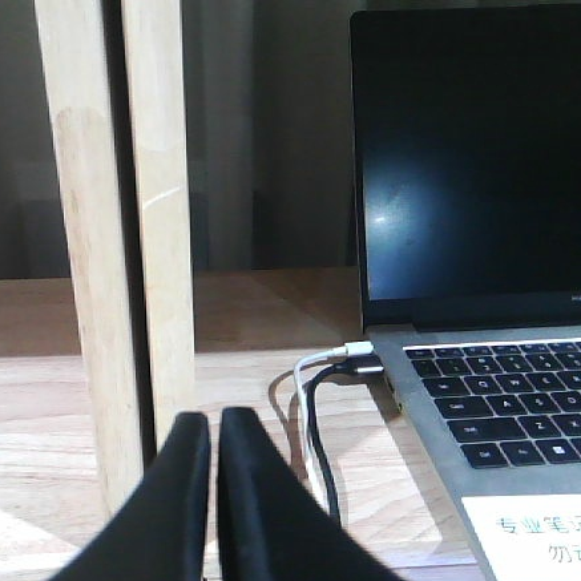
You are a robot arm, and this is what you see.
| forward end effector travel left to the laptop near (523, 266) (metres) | 0.323 |
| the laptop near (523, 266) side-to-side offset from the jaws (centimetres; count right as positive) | +21.5 |
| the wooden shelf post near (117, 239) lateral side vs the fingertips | left |
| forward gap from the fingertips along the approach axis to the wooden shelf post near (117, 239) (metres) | 0.122 |
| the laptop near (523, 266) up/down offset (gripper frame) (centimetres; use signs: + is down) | +7.8 |
